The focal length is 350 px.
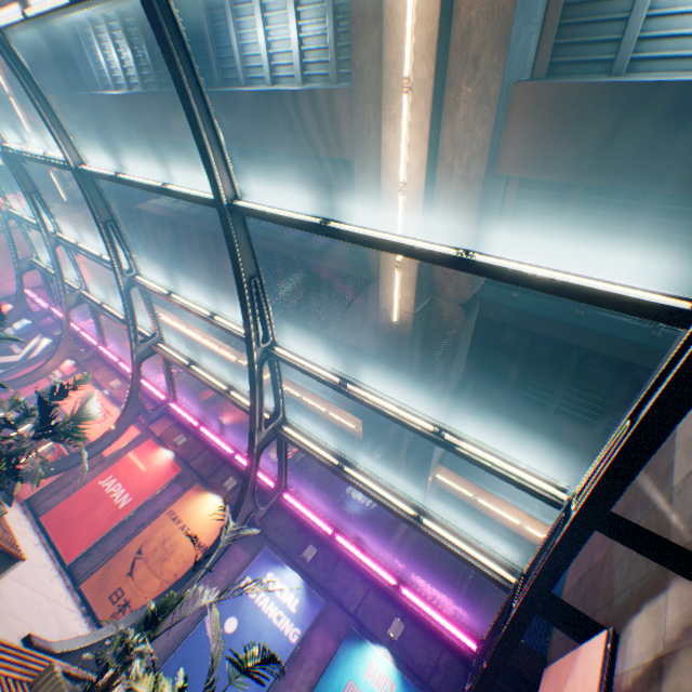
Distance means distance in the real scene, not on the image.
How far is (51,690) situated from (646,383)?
15565 millimetres

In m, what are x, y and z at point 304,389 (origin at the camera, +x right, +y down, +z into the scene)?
(-2.91, 3.06, 24.16)

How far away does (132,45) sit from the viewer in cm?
1858

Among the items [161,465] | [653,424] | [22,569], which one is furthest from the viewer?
[161,465]

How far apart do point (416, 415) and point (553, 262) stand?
8.29 meters

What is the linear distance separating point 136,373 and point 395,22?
1419cm

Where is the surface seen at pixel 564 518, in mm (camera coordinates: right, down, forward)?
(3530, 2780, 5578)

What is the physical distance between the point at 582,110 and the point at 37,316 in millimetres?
29208

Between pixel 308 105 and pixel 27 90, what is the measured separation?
796 cm

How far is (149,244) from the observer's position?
3119 cm

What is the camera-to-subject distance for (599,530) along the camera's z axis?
526 cm

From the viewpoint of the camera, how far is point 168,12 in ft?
16.0

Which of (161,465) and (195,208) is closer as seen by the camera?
(161,465)

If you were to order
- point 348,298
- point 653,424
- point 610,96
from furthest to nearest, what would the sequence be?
1. point 348,298
2. point 610,96
3. point 653,424

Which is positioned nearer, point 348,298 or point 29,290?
point 348,298

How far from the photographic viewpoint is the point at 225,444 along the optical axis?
13773 millimetres

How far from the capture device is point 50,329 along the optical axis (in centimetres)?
2266

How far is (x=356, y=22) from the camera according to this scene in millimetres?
9305

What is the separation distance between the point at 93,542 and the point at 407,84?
1714cm

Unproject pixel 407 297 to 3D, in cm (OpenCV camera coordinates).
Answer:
(219, -172, 1240)

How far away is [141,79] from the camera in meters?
19.3

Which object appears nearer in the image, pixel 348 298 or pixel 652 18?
pixel 652 18

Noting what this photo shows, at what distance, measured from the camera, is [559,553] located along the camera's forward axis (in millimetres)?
5340
